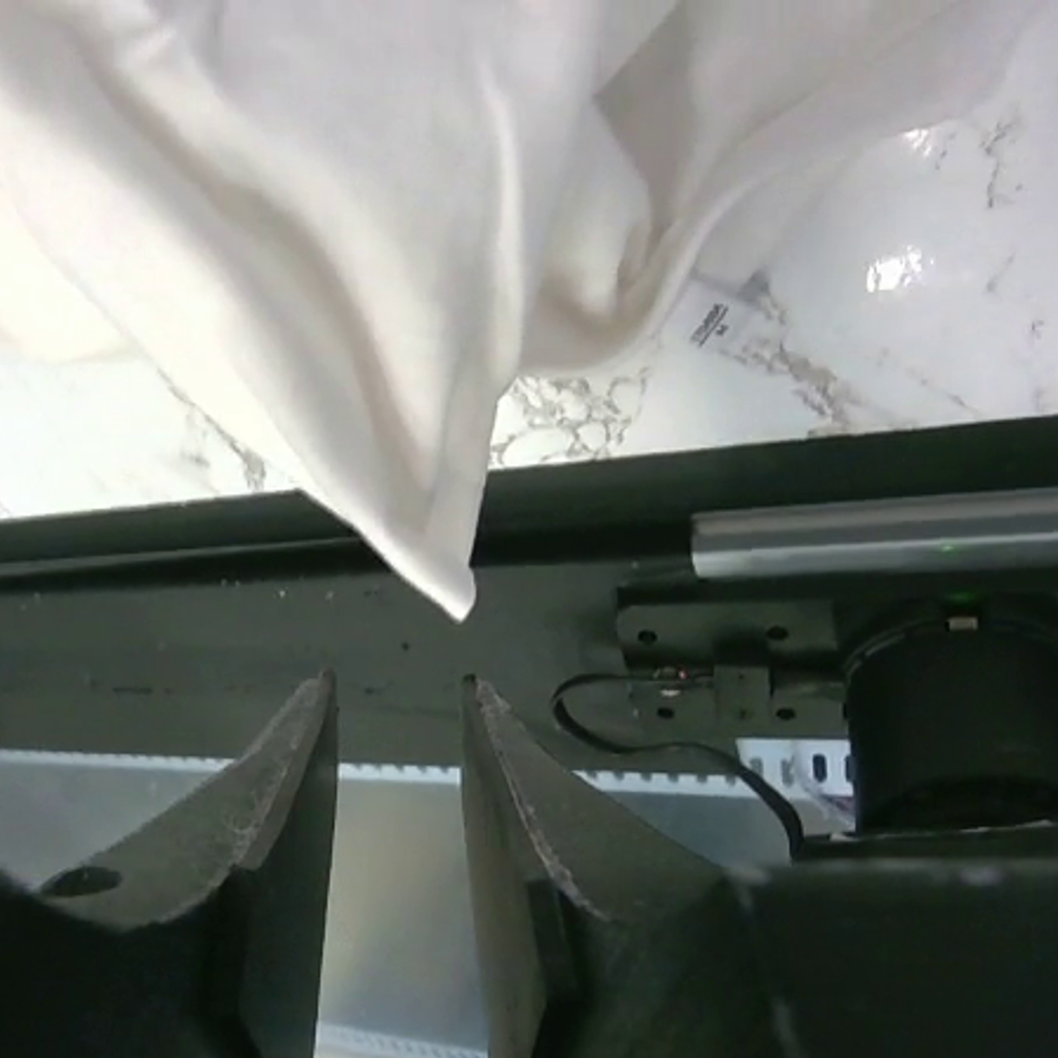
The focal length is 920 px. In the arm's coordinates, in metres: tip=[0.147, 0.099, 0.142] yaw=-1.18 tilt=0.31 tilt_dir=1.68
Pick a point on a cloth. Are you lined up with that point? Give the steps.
Cloth: at (347, 210)
Spot straight below the gripper: (506, 409)
Gap right in the image ≈ -0.031 m
Gap up in the image ≈ 0.046 m
Image right, in the arm's axes = (cos(yaw), sin(yaw)) = (cos(-1.18), sin(-1.18)) = (0.381, -0.925)
Image up, in the arm's axes = (-sin(yaw), cos(yaw)) = (0.925, 0.381)
Move = gap right × image right + gap up × image up = -0.031 × (0.381, -0.925) + 0.046 × (0.925, 0.381) = (0.031, 0.046) m
Target = tip + move = (0.147, 0.099) + (0.031, 0.046) = (0.178, 0.145) m
Distance to move = √(0.031² + 0.046²) = 0.055 m
Lined up (within 0.02 m)? 0.055 ≥ 0.02, so no
